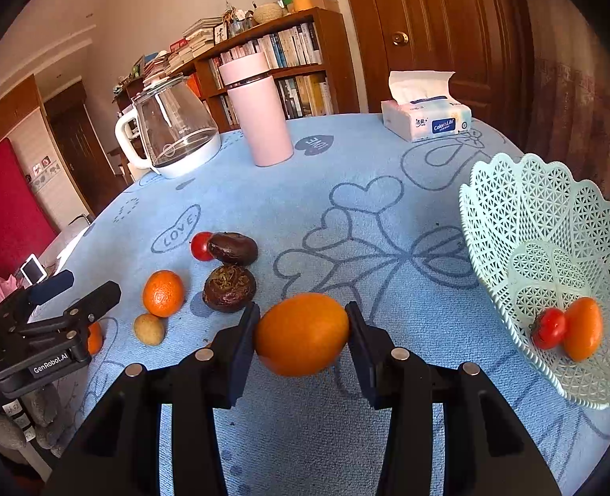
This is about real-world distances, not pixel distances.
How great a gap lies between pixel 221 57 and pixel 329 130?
119.3cm

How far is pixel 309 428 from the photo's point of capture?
10.7 cm

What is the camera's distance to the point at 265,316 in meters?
0.108

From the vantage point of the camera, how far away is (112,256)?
26.7 cm

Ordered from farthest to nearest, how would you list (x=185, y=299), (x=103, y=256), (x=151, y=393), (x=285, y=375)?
1. (x=103, y=256)
2. (x=185, y=299)
3. (x=285, y=375)
4. (x=151, y=393)

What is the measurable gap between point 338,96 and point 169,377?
3.619 ft

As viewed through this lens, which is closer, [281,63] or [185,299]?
[185,299]

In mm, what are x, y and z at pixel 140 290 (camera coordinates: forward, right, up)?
(210, -171, -45)

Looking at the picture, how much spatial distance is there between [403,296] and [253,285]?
0.349ft

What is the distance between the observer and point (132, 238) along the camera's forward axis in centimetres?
28.4

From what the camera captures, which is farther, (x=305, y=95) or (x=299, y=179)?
(x=305, y=95)

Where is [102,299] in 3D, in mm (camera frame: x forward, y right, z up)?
(125, -142, -37)

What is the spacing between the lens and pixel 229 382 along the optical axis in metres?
0.068

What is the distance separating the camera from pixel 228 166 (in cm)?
36.7

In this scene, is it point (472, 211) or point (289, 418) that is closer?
point (289, 418)

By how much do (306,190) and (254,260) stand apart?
104 mm

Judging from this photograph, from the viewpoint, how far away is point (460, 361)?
0.111 meters

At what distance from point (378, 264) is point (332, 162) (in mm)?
176

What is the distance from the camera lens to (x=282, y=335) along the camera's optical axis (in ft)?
0.316

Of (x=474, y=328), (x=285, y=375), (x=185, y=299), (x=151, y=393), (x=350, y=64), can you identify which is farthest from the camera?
(x=350, y=64)

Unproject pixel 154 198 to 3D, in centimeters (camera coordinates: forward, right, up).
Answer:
(35.0, -25.5, 8.3)

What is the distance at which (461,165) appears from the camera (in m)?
0.240

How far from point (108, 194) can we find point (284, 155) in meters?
4.081
